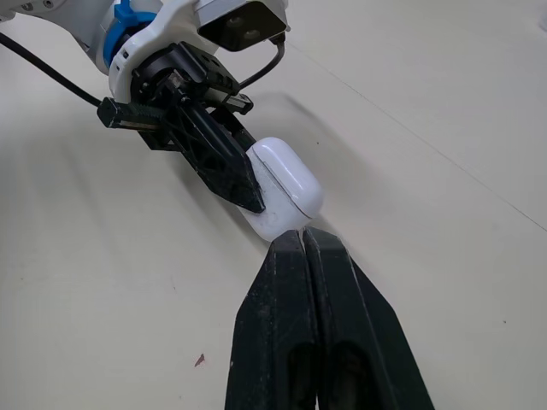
Q: Quick sanity check: the point at (326, 255) more than 3.2 cm out from the camera?
(a) Yes
(b) No
A: a
Q: How far is it from the point at (401, 135) over to the point at (55, 273)?
(a) 46.7 cm
(b) 79.8 cm
(c) 27.4 cm
A: c
Q: If I'm looking through this camera, how far away is the point at (275, 316)?
(a) 3.3 cm
(b) 6.2 cm
A: b
